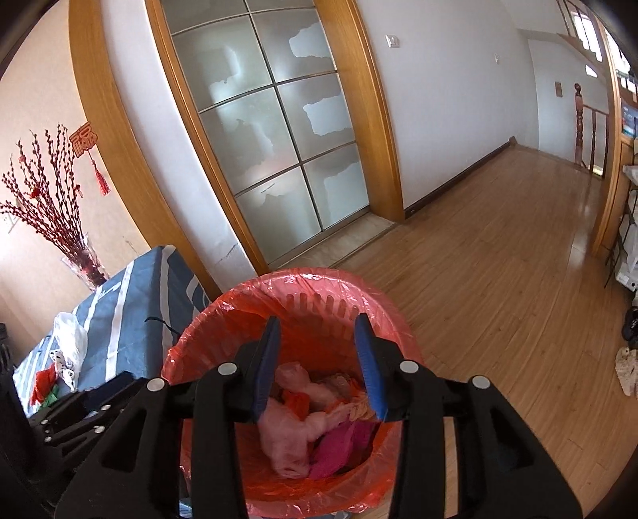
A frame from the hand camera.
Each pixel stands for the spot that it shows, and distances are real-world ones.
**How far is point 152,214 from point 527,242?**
79.1in

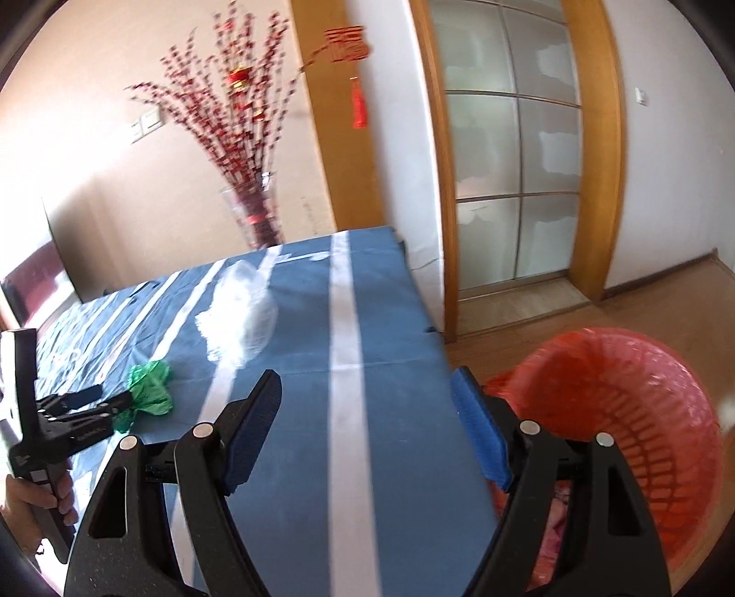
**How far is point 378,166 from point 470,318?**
35.9in

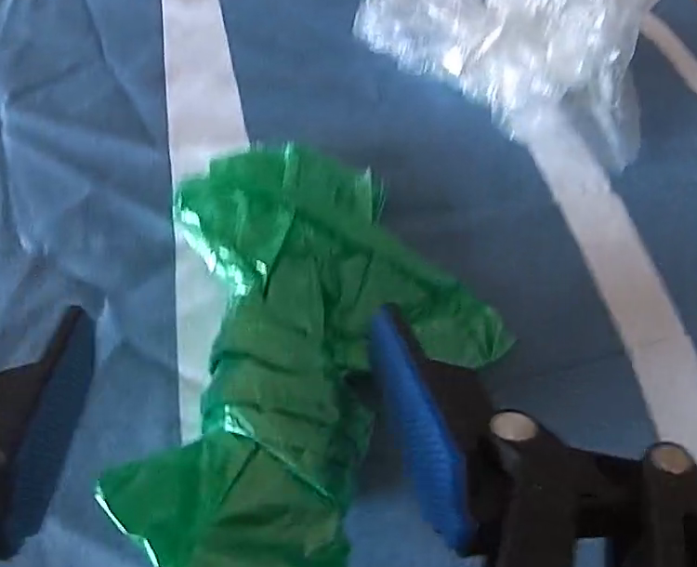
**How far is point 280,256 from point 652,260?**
5.3in

